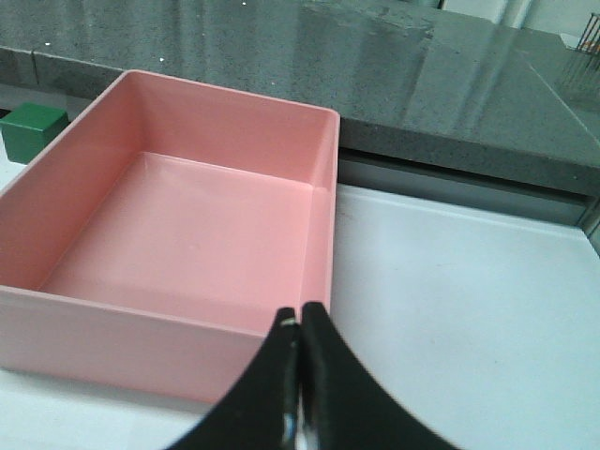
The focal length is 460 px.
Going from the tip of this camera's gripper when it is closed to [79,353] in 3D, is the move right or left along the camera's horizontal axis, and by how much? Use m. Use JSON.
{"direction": "left", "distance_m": 0.145}

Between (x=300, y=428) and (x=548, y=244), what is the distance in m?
0.580

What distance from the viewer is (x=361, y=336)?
41.6cm

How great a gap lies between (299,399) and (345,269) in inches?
15.28

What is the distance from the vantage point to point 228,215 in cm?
50.5

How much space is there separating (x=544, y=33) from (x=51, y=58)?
101.1 cm

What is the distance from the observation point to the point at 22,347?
12.05 inches

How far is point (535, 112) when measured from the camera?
2.151ft

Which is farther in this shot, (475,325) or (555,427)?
(475,325)

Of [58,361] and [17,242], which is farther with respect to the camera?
[17,242]

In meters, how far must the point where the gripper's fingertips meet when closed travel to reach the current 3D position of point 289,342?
0.025

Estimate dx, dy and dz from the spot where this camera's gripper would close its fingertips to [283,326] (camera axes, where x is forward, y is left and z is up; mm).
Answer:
(-18, 6, 8)

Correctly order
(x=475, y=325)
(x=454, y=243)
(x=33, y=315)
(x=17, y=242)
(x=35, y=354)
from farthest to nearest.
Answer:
(x=454, y=243), (x=475, y=325), (x=17, y=242), (x=35, y=354), (x=33, y=315)

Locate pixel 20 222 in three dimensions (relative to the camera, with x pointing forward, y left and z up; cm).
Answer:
(34.8, 20.7, -0.6)

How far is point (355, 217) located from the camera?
21.60 inches

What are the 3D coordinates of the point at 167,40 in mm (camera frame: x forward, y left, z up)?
(619, 172, 231)

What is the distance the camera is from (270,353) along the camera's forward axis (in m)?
0.088

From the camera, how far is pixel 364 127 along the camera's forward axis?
540mm

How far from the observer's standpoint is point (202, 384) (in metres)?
0.317

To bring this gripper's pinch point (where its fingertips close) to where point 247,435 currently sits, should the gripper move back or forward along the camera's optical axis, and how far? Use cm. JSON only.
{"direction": "back", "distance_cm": 5.3}

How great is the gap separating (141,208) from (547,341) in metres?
0.427

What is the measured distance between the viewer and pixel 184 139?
554 millimetres

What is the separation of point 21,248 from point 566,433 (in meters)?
0.455

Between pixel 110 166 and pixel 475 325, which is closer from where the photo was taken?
pixel 475 325

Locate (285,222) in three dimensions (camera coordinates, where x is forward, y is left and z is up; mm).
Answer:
(513, 13, -9)

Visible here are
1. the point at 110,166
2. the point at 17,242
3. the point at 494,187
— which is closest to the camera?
the point at 17,242

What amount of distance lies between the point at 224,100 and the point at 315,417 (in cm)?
47.9
